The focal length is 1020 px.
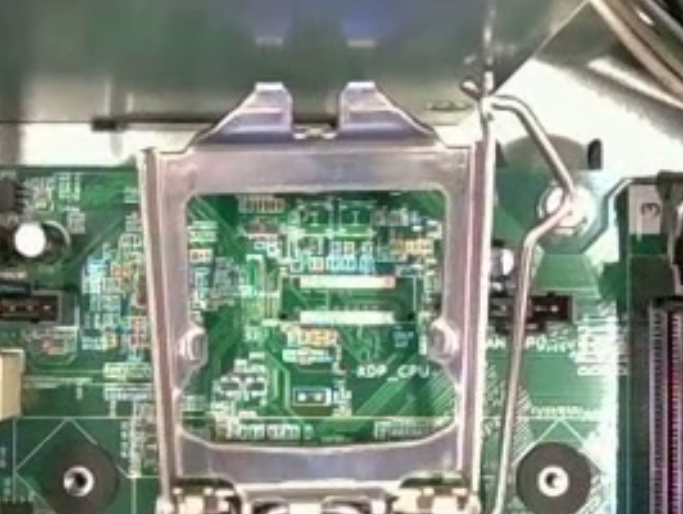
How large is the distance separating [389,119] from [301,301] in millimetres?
39

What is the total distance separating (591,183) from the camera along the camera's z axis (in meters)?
0.168

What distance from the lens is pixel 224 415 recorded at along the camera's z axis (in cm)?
16.0

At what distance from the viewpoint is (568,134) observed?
17.8 centimetres

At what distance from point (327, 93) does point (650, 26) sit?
0.051 m

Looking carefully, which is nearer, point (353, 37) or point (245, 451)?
point (353, 37)

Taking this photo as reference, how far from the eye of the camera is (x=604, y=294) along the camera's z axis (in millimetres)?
166

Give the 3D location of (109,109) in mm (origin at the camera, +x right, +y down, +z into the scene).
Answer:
(-37, -23, 159)

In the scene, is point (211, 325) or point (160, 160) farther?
point (211, 325)

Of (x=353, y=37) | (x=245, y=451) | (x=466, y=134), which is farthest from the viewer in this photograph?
(x=466, y=134)

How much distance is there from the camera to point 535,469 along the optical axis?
0.536ft

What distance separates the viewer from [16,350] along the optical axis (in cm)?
15.8

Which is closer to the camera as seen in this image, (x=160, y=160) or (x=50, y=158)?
(x=160, y=160)

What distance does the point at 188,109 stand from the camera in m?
0.160

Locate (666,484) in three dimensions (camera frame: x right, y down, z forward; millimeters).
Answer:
(51, 36, 161)

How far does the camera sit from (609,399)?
16.5 cm

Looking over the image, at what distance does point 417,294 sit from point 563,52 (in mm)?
50

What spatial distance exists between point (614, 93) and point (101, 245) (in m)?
0.091

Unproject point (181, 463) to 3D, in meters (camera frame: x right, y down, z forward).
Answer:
(-0.024, 0.031, 0.151)

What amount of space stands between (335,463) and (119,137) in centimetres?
6.5

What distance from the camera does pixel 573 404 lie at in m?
0.165

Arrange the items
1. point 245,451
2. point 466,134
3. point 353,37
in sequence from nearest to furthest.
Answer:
point 353,37 < point 245,451 < point 466,134
